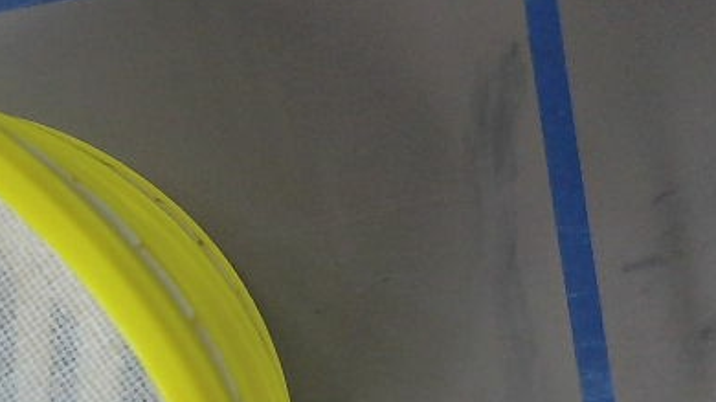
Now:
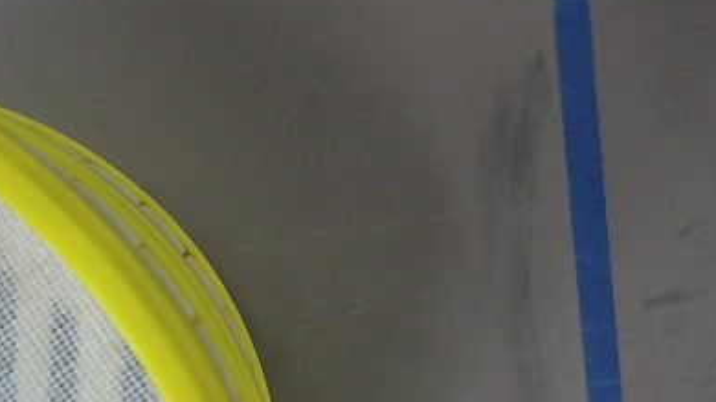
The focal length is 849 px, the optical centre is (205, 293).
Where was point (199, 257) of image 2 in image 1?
[211, 246]
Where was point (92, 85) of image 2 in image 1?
[106, 94]
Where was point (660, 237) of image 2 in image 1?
[634, 207]
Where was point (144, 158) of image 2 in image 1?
[156, 159]
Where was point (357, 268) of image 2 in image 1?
[356, 250]
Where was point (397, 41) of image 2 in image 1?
[382, 40]
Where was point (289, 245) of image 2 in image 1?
[293, 231]
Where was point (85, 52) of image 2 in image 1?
[98, 65]
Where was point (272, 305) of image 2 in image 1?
[280, 288]
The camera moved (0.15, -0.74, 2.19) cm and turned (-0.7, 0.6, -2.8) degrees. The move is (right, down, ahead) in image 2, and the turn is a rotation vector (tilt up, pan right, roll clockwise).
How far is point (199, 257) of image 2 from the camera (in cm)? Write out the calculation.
In image 1: (211, 246)
Lens distortion: small
Without the rotation = (211, 246) rotated by (0.7, -0.6, 2.8) degrees = (205, 236)
Parallax in y = 236 - 257 = -21 px
Pixels from centre = 236 - 293 = -57 px
Depth = (focal length * move down - pixels from centre * move ahead) / parallax = (849 * (-0.74) - (-57) * 2.19) / (-21) = (-628.26 - (-124.83)) / (-21) = -503.43 / (-21) = 24.0 cm
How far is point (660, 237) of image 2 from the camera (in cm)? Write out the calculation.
In image 1: (634, 207)
Lens distortion: small
Without the rotation = (634, 207) rotated by (0.7, -0.6, 2.8) degrees = (627, 218)
Parallax in x = 627 - 660 = -33 px
Pixels from centre = 627 - 205 = 422 px
Depth = (focal length * move right - pixels from centre * move ahead) / parallax = (849 * 0.15 - 422 * 2.19) / (-33) = (127.35 - 924.18) / (-33) = -796.83 / (-33) = 24.1 cm
